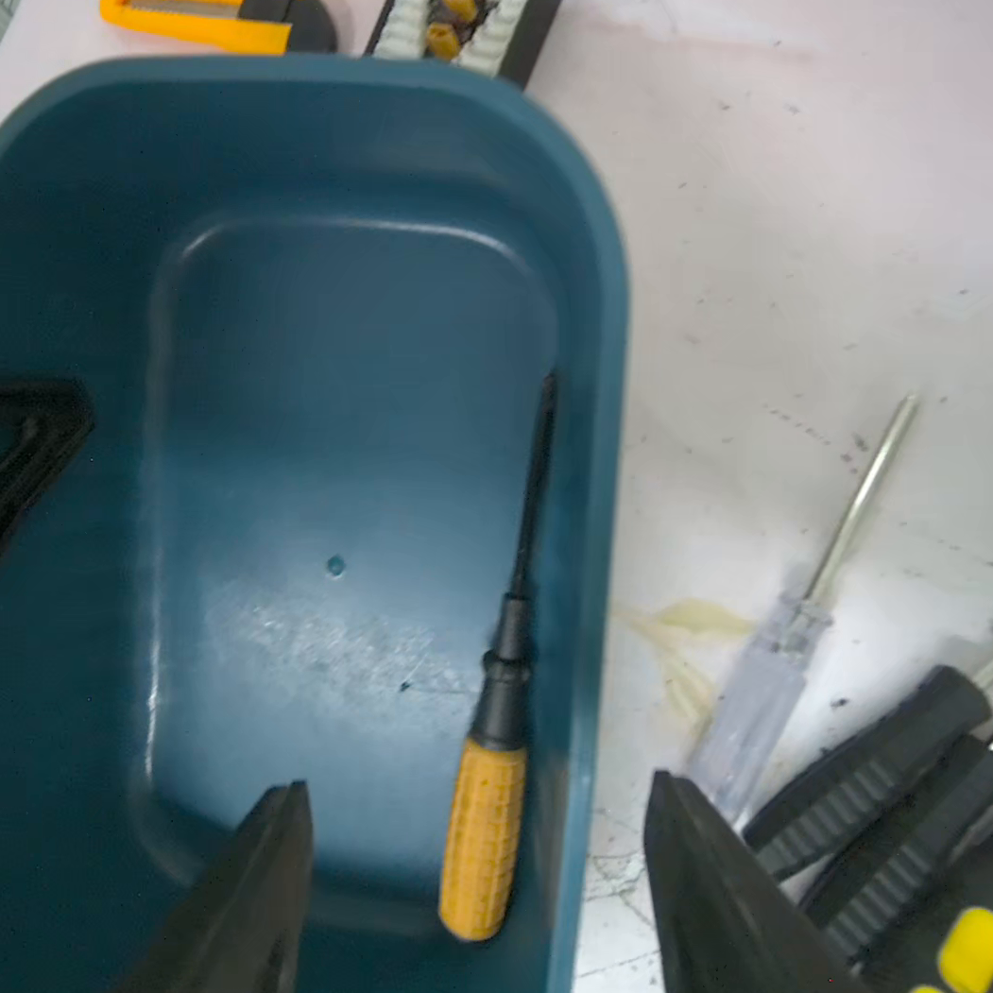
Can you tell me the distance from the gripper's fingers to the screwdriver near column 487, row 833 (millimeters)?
Roughly 88 mm.

